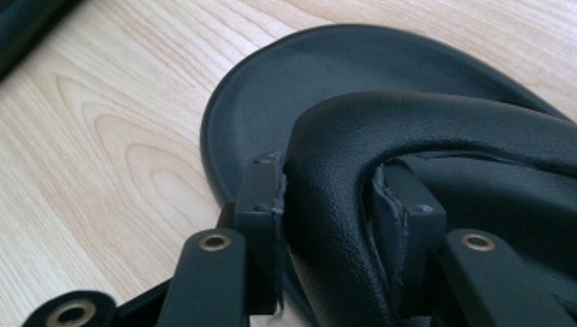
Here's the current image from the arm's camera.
**Question:** Guess how far point (161,231) is from the lens. No need to be exact.
**Answer:** ~16 cm.

**Question:** Let me know whether point (428,123) is farther from the camera than 7 cm.
**Answer:** Yes.

**Question:** What's the as-the-crow-flies distance from point (329,305) to point (49,281)? No need to be exact.
**Answer:** ~14 cm.

**Question:** distance point (428,123) and point (200,33)
No need to be exact.
**Answer:** ~15 cm.

**Question:** For point (200,33) and point (329,305), how much farther from the camera is the first? No need to be exact.
**Answer:** ~12 cm.

